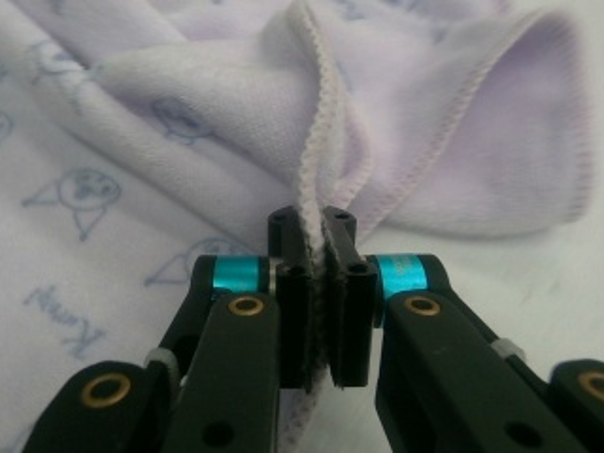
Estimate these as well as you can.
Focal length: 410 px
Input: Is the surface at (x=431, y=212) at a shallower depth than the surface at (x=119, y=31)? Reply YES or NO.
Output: YES.
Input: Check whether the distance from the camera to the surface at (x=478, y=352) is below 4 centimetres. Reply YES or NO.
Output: NO.
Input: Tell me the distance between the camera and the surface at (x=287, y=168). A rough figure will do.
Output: The depth is 12 centimetres.
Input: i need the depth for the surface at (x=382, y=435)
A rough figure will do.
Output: Around 10 centimetres.
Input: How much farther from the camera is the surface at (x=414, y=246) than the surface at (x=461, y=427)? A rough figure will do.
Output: 7 centimetres, approximately.
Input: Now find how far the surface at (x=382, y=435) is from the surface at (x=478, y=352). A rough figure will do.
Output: Just about 5 centimetres.
